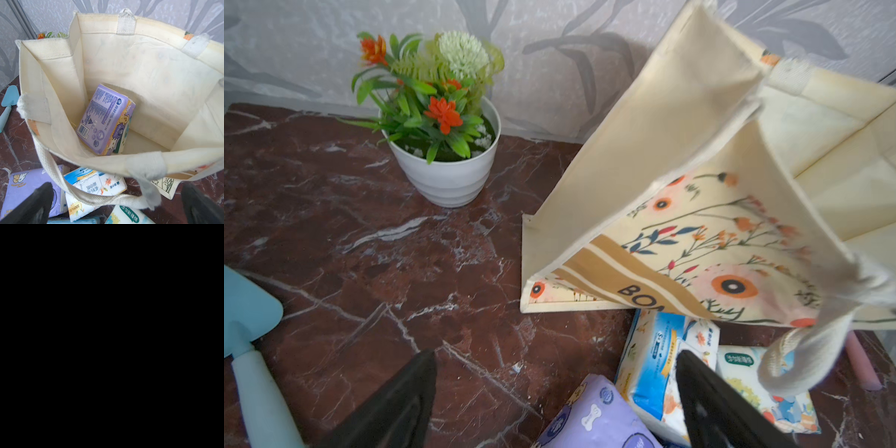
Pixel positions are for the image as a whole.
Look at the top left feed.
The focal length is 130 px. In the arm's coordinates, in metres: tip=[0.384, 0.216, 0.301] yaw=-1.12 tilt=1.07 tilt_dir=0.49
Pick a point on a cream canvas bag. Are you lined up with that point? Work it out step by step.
Cream canvas bag: at (155, 67)
Spot straight below the gripper: (124, 203)
Error right in the picture ≈ 0.081 m
Error up in the picture ≈ 0.236 m
Picture right, in the arm's axes = (cos(yaw), sin(yaw)) = (cos(-1.12), sin(-1.12)) = (0.436, -0.900)
Picture up, in the arm's axes = (-sin(yaw), cos(yaw)) = (0.900, 0.436)
Move = error right × picture right + error up × picture up = 0.081 × (0.436, -0.900) + 0.236 × (0.900, 0.436) = (0.248, 0.030) m
Goal = tip + move = (0.384, 0.216) + (0.248, 0.030) = (0.632, 0.246) m
Distance to move = √(0.248² + 0.030²) = 0.250 m
Lined up (within 0.02 m)? 0.250 ≥ 0.02, so no
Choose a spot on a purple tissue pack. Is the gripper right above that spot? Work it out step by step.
Purple tissue pack: at (105, 119)
Spot straight below the gripper: (124, 203)
Error right in the picture ≈ -0.036 m
Error up in the picture ≈ 0.145 m
Picture right, in the arm's axes = (cos(yaw), sin(yaw)) = (cos(-1.12), sin(-1.12)) = (0.436, -0.900)
Picture up, in the arm's axes = (-sin(yaw), cos(yaw)) = (0.900, 0.436)
Move = error right × picture right + error up × picture up = -0.036 × (0.436, -0.900) + 0.145 × (0.900, 0.436) = (0.115, 0.096) m
Goal = tip + move = (0.384, 0.216) + (0.115, 0.096) = (0.499, 0.312) m
Distance to move = √(0.115² + 0.096²) = 0.150 m
Lined up (within 0.02 m)? 0.150 ≥ 0.02, so no
